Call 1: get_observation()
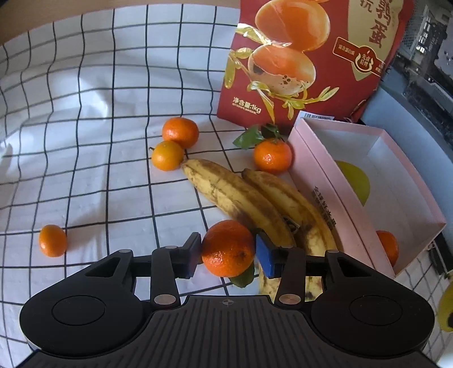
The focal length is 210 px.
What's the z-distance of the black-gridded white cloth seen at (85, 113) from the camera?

20.4 centimetres.

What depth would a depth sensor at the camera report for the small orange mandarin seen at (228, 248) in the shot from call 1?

13.0 centimetres.

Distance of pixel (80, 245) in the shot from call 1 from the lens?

15.6 centimetres.

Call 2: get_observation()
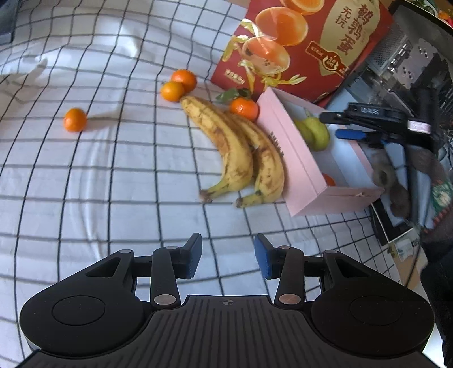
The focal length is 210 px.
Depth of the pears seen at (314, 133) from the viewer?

32.3 centimetres.

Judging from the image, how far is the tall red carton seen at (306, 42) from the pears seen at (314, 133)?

16.2 centimetres.

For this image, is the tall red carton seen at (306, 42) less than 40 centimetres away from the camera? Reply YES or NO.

YES.

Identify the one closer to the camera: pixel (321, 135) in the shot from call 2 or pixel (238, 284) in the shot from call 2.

Pixel (238, 284) in the shot from call 2.

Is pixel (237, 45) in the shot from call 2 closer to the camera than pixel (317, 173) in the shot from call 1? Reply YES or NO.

NO.

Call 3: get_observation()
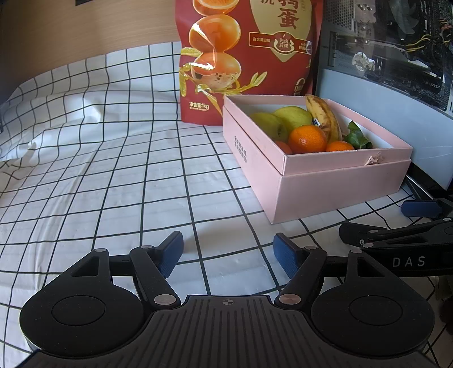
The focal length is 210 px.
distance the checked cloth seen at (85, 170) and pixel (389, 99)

45.2 centimetres.

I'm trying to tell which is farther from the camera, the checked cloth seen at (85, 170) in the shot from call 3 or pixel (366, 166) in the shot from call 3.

The checked cloth seen at (85, 170) in the shot from call 3.

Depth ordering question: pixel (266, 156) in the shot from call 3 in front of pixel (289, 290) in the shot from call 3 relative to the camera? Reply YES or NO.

NO.

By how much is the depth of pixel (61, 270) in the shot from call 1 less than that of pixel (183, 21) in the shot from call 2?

16.5 centimetres.

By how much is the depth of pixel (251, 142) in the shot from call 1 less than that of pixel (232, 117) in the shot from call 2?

5.2 centimetres.

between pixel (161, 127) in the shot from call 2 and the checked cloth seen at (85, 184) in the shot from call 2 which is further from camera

Pixel (161, 127) in the shot from call 2.

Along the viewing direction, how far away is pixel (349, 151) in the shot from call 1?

29.5 centimetres.

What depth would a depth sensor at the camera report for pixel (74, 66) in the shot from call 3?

30.5 centimetres.

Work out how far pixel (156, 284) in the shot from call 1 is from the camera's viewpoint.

6.9 centimetres.

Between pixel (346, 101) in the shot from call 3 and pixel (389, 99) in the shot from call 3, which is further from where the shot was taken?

Pixel (346, 101) in the shot from call 3.

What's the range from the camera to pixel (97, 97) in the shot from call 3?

31.8 centimetres.

